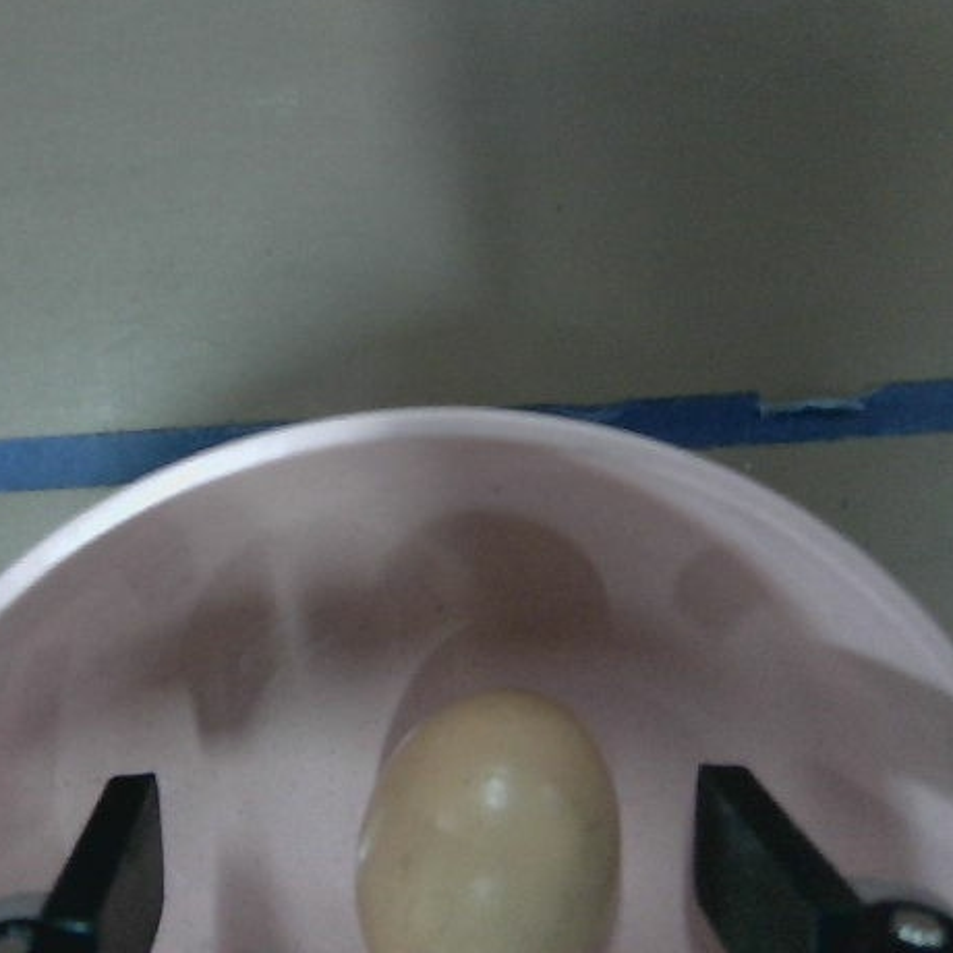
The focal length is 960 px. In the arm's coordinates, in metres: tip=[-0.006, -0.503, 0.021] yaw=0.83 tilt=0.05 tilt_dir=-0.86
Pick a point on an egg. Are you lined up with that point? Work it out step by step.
Egg: at (492, 817)
Where the gripper would land: (421, 802)
Gap right in the picture ≈ 0.011 m
Gap up in the picture ≈ 0.004 m
Picture right, in the arm's axes = (cos(yaw), sin(yaw)) = (cos(0.83), sin(0.83)) = (0.675, 0.738)
Picture up, in the arm's axes = (-sin(yaw), cos(yaw)) = (-0.738, 0.675)
Move = gap right × picture right + gap up × picture up = 0.011 × (0.675, 0.738) + 0.004 × (-0.738, 0.675) = (0.004, 0.011) m
Target = tip + move = (-0.006, -0.503) + (0.004, 0.011) = (-0.002, -0.492) m
Distance to move = √(0.004² + 0.011²) = 0.012 m
Lined up (within 0.02 m)? 0.012 < 0.02, so yes
